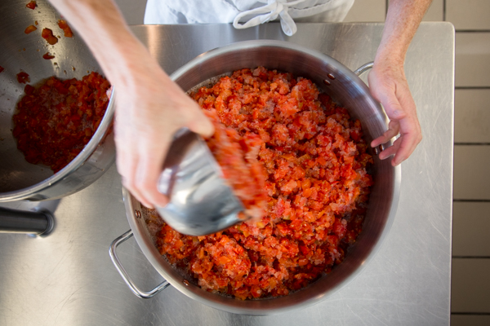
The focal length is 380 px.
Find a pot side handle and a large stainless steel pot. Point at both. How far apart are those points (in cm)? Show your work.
Pot side handle: at (125, 273), depth ≈ 61.9 cm
Large stainless steel pot: at (357, 108), depth ≈ 66.6 cm
Gap across the image ≈ 48.4 cm
Depth gap = 66.6 − 61.9 = 4.7 cm
Total distance = √(gap across the image² + depth gap²) = √(48.4² + 4.7²) = 48.6 cm
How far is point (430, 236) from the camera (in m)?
0.735
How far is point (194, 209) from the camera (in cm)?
47.6
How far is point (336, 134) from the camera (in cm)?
66.2
